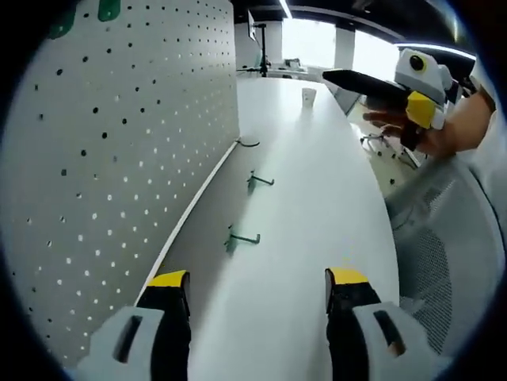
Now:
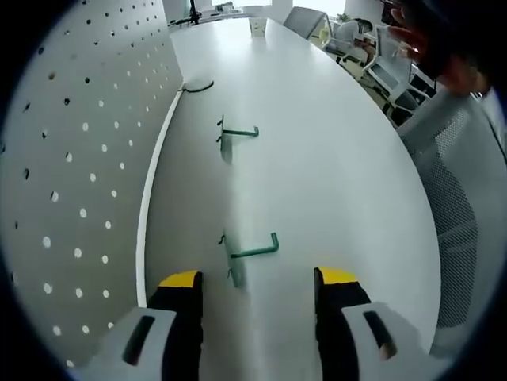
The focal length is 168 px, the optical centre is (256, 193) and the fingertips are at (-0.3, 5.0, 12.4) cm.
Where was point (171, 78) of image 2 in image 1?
[231, 125]
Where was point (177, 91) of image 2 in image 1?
[233, 141]
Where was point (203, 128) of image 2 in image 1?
[242, 173]
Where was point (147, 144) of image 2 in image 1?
[199, 175]
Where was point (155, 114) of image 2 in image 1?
[212, 152]
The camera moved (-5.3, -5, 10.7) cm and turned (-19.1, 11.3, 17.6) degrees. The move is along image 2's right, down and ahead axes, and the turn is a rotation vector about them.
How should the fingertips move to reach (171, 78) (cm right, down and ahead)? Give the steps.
Same point in image 1: (231, 125)
Lens distortion: too large to triangulate
Depth ≈ 18.8 cm
Right of the camera ≈ -13.0 cm
Down from the camera ≈ -17.6 cm
Offset = (right, down, depth) − fingertips = (-13.0, -17.6, 18.8) − (-0.3, 5.0, 12.4) = (-12.7, -22.6, 6.4) cm
If I closed now, would that point be between the fingertips? no
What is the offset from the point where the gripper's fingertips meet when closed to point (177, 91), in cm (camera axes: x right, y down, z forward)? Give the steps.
Same point in image 1: (233, 141)
Lens distortion: too large to triangulate
Depth ≈ 21.6 cm
Right of the camera ≈ -13.0 cm
Down from the camera ≈ -16.8 cm
Offset = (right, down, depth) − fingertips = (-13.0, -16.8, 21.6) − (-0.3, 5.0, 12.4) = (-12.7, -21.8, 9.2) cm
If I closed now, would that point be between the fingertips? no
